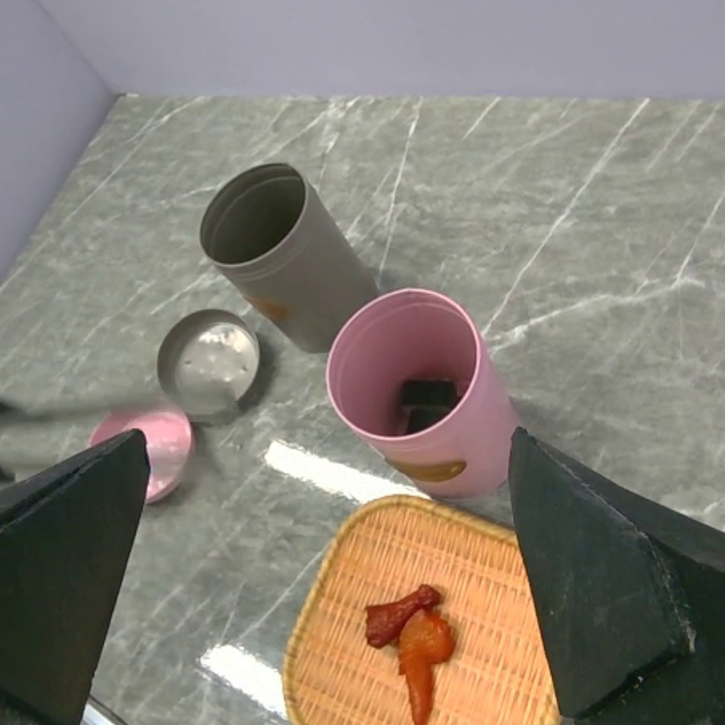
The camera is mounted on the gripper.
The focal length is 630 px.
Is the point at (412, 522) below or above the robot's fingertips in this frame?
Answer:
below
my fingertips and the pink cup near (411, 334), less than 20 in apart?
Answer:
yes
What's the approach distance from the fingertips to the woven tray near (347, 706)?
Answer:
0.9 in
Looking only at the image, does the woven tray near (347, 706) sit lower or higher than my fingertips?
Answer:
lower
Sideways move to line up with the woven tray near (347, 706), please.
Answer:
0.2 in right
